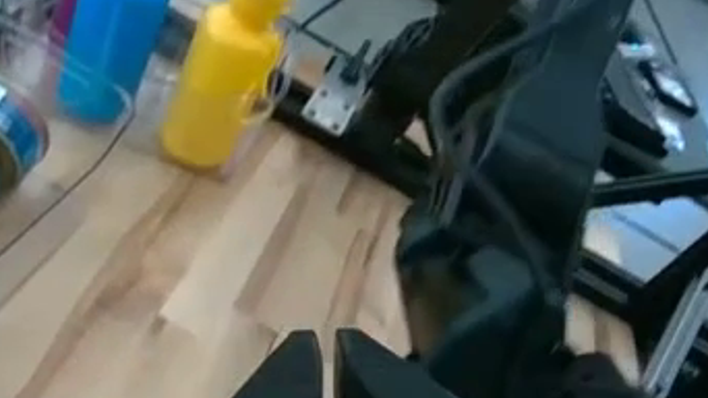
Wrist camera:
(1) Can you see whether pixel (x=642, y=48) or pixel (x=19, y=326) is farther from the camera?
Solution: Pixel (x=642, y=48).
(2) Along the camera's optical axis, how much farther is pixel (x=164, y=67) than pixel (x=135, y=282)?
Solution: 0.158 m.
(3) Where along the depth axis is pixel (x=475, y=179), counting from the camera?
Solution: Roughly 0.345 m.
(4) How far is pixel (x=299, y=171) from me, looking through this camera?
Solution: Estimated at 0.699 m.
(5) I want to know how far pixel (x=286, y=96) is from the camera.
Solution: Somewhere near 0.763 m.
